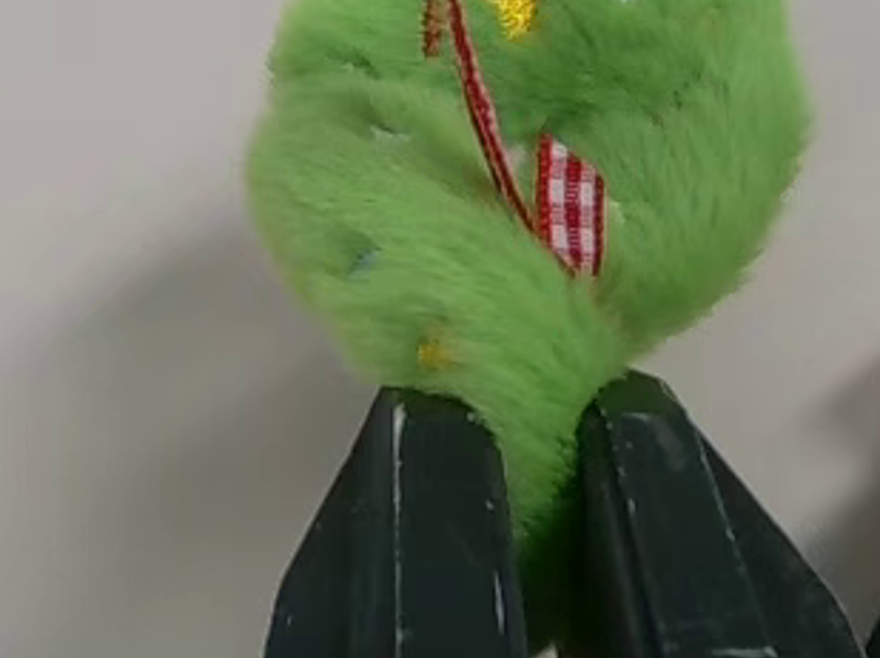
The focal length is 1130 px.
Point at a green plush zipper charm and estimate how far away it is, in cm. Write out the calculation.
Position in the image: (525, 152)
Edges: (272, 87), (701, 312)
Size in pixels = √((701 − 272)² + (312 − 87)²) = 484 px
Actual size ≈ 4.5 cm
Distance from the camera = focal length × actual size / size in pixels = 1130 × 4.5 / 484 = 10.5 cm
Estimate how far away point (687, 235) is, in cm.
9.9
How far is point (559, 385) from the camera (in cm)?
8.7
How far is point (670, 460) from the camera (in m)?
0.079
